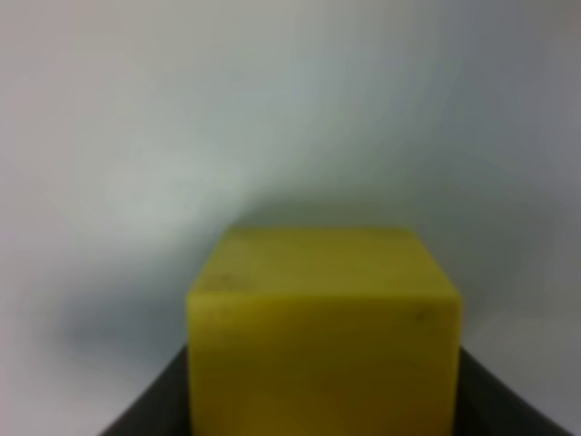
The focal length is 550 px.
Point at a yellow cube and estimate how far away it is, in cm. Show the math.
Location: (322, 327)
Endpoints: (188, 331), (459, 331)
Span in pixels = 459 - 188 = 271 px
Physical span ≈ 4.3 cm
Depth = focal length · physical span / span in pixels = 550 · 4.3 / 271 = 8.7 cm
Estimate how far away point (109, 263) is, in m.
0.12
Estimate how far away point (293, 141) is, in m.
0.12
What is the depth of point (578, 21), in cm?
10.8
